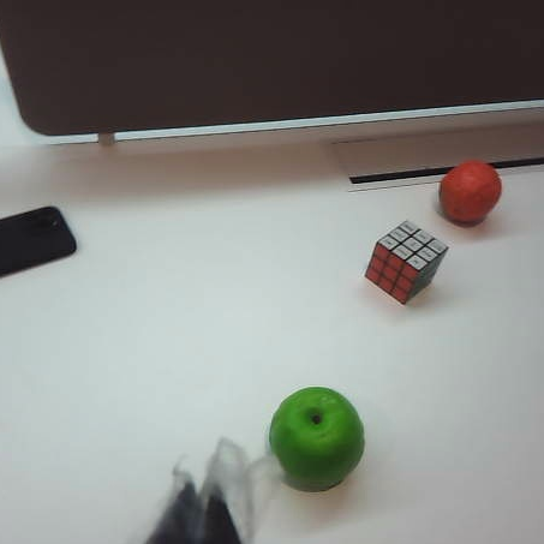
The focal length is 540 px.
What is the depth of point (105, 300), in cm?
58.4
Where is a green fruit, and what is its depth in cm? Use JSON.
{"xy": [315, 438], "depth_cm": 43.2}
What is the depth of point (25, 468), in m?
0.464
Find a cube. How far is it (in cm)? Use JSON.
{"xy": [407, 259], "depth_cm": 58.0}
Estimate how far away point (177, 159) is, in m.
0.749
